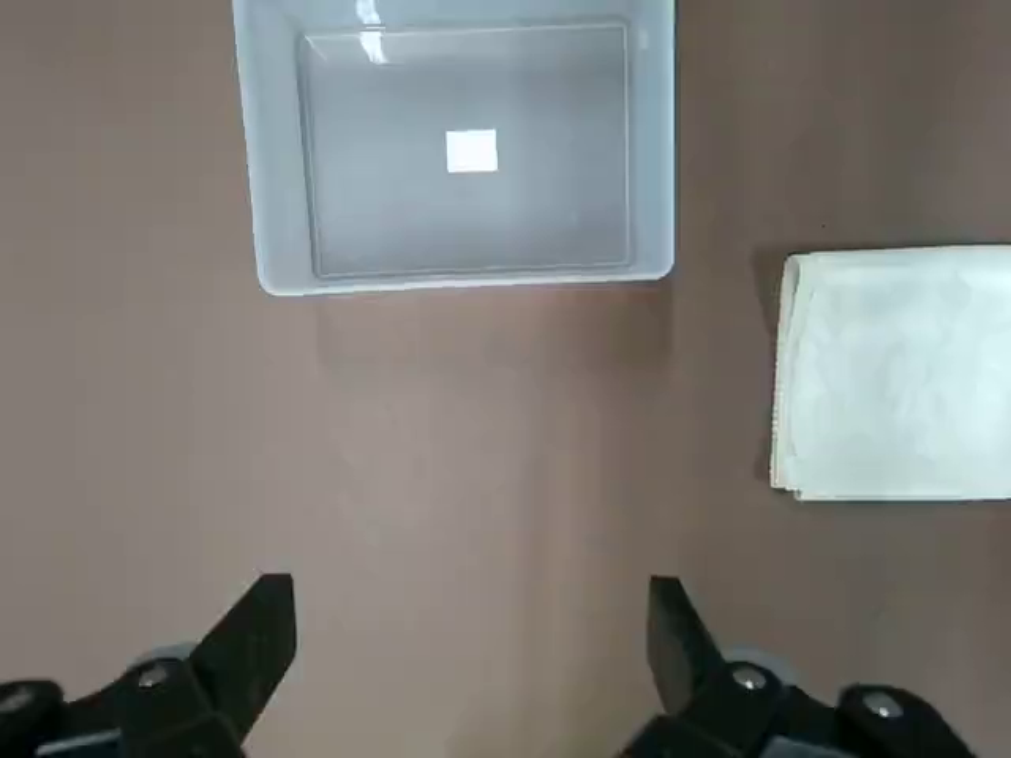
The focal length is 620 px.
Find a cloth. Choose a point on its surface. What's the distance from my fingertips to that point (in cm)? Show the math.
Where the fingertips would meet: pixel (475, 586), depth ≈ 15.6 cm
Cloth: pixel (893, 340), depth ≈ 56.9 cm
Ahead = object depth - fingertip depth = 56.9 - 15.6 = 41.3 cm
Right of the fingertips ≈ 36.8 cm
Down from the fingertips ≈ -9.5 cm
Total distance = √(ahead² + right² + down²) = √(41.3² + 36.8² + (-9.5)²) = 56.1 cm
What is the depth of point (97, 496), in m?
0.607
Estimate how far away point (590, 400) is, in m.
0.589
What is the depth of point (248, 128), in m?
0.469
